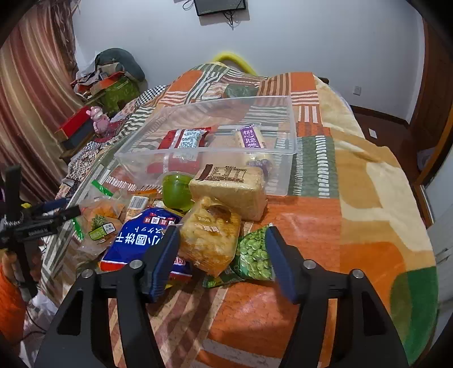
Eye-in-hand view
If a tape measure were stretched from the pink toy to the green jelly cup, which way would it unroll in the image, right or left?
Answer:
right
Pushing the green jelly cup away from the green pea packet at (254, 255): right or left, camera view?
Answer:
left
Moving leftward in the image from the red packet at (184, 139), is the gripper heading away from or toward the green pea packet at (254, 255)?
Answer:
away from
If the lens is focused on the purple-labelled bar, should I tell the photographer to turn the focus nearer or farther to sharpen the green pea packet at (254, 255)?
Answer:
nearer
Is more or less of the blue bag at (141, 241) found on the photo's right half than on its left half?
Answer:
less
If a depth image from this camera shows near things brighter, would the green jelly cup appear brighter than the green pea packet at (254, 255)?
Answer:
no
